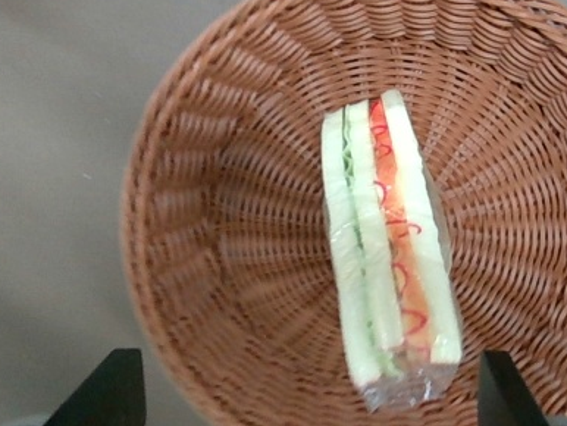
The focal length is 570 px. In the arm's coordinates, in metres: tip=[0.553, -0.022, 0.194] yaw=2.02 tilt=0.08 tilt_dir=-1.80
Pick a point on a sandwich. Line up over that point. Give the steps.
Sandwich: at (388, 243)
Spot straight below the gripper: (342, 270)
Gap right in the image ≈ 0.020 m
Gap up in the image ≈ 0.011 m
Image right, in the arm's axes = (cos(yaw), sin(yaw)) = (cos(2.02), sin(2.02)) = (-0.434, 0.901)
Image up, in the arm's axes = (-sin(yaw), cos(yaw)) = (-0.901, -0.434)
Move = gap right × image right + gap up × image up = 0.020 × (-0.434, 0.901) + 0.011 × (-0.901, -0.434) = (-0.019, 0.013) m
Target = tip + move = (0.553, -0.022) + (-0.019, 0.013) = (0.534, -0.009) m
Length of the move = √((-0.019)² + 0.013²) = 0.023 m
Lined up before moving (within 0.02 m)? 0.023 ≥ 0.02, so no
